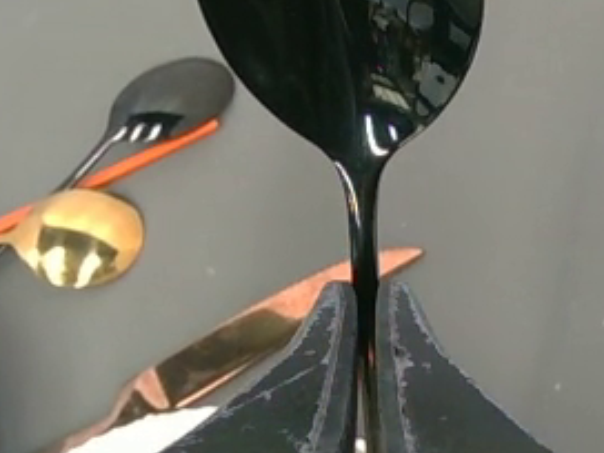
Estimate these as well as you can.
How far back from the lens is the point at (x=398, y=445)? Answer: About 8 centimeters.
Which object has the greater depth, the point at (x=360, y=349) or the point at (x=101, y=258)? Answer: The point at (x=101, y=258).
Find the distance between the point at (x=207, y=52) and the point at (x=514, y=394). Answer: About 19 centimeters.
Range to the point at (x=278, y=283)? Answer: About 33 centimeters.
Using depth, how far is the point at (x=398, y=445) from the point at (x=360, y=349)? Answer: About 3 centimeters.
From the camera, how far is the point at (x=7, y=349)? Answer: About 35 centimeters.
